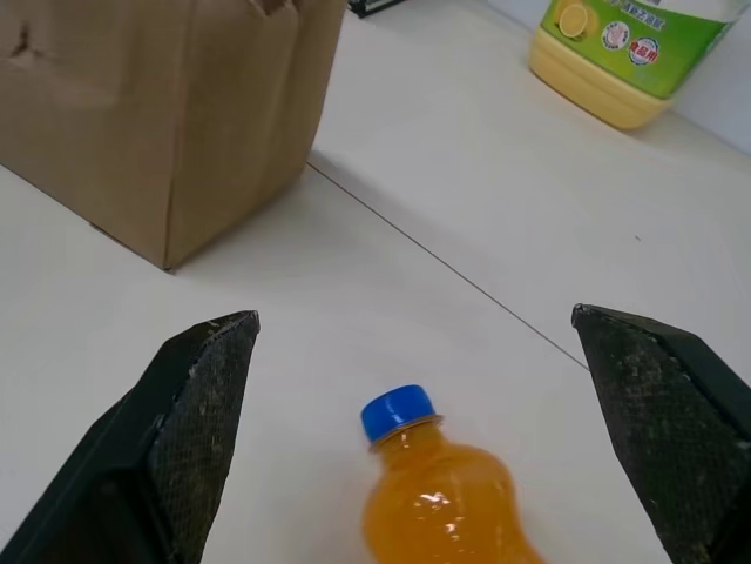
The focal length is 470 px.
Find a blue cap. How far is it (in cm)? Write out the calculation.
Pixel: (405, 404)
Edge pixels: (364, 425), (427, 396)
Apparent size = sqrt((427 - 364)^2 + (425 - 396)^2) = 69 px
Real size ≈ 2.6 cm
Depth = focal length * real size / apparent size = 470 * 2.6 / 69 = 17.7 cm
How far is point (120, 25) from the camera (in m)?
0.153
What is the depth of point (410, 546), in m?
0.141
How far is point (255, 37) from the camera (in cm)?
16.7
